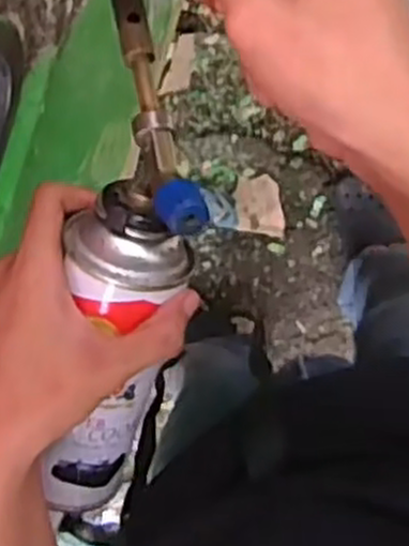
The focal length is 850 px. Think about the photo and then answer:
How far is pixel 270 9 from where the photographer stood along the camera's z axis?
0.958 ft

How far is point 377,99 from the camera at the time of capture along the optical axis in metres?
0.29

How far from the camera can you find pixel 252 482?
1.529 feet

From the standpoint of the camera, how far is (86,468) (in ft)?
1.49

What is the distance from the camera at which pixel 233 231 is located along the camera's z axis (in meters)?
1.39

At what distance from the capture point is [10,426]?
1.262 ft

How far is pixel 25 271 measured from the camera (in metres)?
0.39

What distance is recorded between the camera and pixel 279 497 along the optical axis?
43.7 cm

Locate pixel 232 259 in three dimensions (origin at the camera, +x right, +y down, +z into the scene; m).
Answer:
(0.044, -0.022, 1.395)

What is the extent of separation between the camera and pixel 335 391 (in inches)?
21.06

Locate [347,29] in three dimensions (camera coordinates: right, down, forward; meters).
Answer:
(0.047, -0.081, 0.289)

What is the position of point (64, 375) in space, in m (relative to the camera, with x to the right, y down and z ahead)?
(-0.064, 0.047, 0.387)
